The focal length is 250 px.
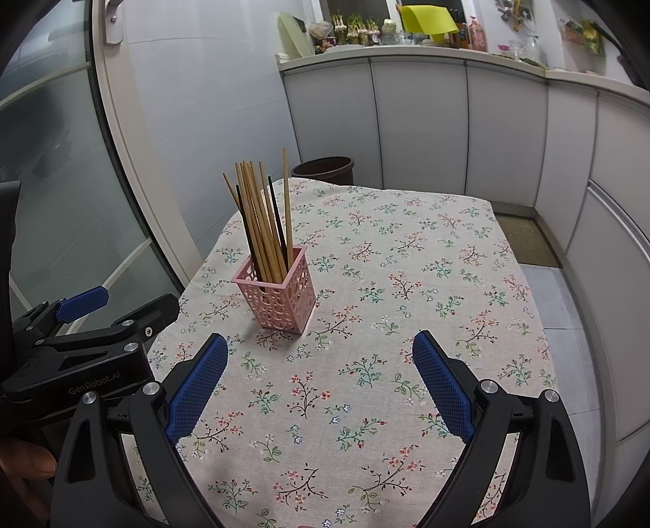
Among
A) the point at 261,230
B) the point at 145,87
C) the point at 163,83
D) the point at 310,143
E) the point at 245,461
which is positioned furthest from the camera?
the point at 310,143

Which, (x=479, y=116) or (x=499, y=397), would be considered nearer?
(x=499, y=397)

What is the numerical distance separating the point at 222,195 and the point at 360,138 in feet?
2.172

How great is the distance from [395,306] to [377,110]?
2.994 ft

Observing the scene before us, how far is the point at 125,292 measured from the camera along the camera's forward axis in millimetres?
344

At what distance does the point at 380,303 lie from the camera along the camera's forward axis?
1.177 ft

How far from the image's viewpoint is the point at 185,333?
367 mm

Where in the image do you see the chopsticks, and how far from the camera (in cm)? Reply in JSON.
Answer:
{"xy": [264, 219], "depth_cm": 32.3}

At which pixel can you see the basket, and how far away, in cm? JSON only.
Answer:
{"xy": [276, 297], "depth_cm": 29.5}

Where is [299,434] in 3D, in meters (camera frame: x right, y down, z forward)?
(-0.023, 0.181, 0.230)

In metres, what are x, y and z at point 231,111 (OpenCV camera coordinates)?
(-0.294, -0.520, 0.668)

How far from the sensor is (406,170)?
1032mm

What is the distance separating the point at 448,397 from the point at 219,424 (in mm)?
279

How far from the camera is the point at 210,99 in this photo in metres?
0.572

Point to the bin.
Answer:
(325, 169)

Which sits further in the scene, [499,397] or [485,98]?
[485,98]

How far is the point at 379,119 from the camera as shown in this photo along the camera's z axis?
0.912m

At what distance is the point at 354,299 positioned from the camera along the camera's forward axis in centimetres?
37.3

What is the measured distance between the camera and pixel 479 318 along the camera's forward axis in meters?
0.298

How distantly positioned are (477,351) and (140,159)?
59.4cm
